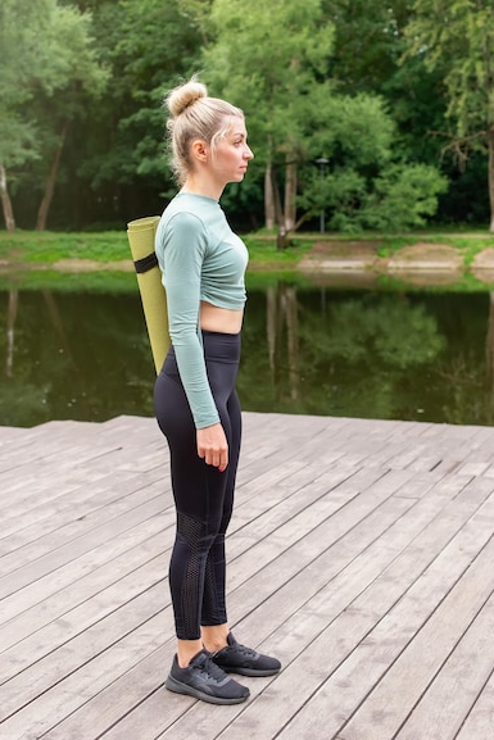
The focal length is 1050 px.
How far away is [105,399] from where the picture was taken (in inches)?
421

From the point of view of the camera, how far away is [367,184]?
109ft

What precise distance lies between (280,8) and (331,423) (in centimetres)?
2356

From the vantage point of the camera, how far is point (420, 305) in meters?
19.0

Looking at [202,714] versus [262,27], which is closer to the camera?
[202,714]

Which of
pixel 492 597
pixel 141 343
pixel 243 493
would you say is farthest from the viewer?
pixel 141 343

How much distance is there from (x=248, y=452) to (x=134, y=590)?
7.38 feet

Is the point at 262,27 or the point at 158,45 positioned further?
the point at 158,45

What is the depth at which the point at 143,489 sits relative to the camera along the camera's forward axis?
4.99 metres

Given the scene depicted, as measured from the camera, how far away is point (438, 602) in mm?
3516

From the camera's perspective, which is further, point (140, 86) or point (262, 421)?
point (140, 86)

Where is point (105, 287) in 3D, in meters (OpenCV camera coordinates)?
(-3.26, -1.89, 24.26)

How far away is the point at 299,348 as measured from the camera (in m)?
14.3

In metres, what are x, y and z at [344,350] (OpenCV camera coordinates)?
(1.30, -0.26, 14.03)

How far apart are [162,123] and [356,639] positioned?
3373 centimetres

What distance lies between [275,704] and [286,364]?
10.1 metres

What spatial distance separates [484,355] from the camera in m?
13.2

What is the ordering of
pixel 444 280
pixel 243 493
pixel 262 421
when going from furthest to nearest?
1. pixel 444 280
2. pixel 262 421
3. pixel 243 493

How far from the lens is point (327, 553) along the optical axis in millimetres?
4016

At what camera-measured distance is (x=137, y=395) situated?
10889 millimetres

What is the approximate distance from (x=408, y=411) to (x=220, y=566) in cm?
700

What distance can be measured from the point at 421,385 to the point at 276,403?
1.84 metres

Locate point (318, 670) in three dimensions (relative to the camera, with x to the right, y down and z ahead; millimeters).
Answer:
(207, 863, 3032)
